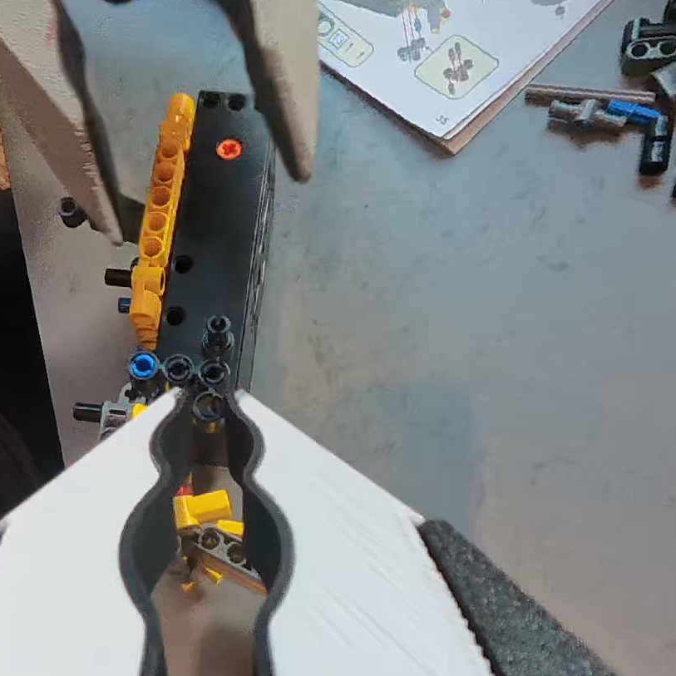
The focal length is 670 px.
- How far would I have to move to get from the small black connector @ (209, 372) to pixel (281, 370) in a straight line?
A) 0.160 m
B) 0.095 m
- B) 0.095 m
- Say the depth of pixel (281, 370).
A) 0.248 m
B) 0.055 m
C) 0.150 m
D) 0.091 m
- A) 0.248 m
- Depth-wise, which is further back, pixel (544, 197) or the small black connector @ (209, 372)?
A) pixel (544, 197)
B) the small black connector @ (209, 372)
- A) pixel (544, 197)
